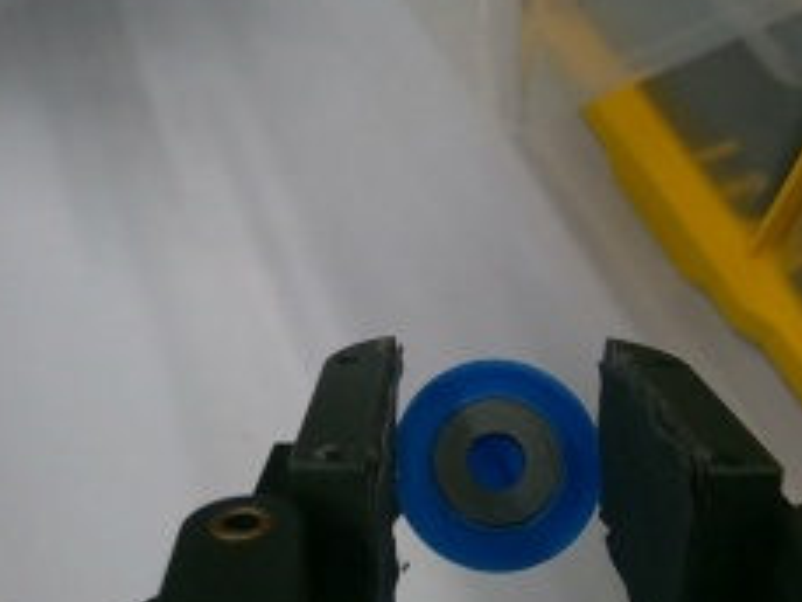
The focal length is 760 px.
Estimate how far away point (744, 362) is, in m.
0.245
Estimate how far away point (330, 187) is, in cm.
28.7
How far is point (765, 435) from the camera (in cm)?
23.4
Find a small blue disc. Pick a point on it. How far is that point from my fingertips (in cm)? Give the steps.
Where the fingertips would meet: at (482, 387), depth ≈ 11.2 cm
Small blue disc: at (499, 439), depth ≈ 8.9 cm
Forward = object depth - fingertip depth = 8.9 - 11.2 = -2.3 cm
Right of the fingertips ≈ 0.0 cm
Down from the fingertips ≈ 0.5 cm
Total distance = √(forward² + right² + down²) = √((-2.3)² + 0.0² + 0.5²) = 2.4 cm
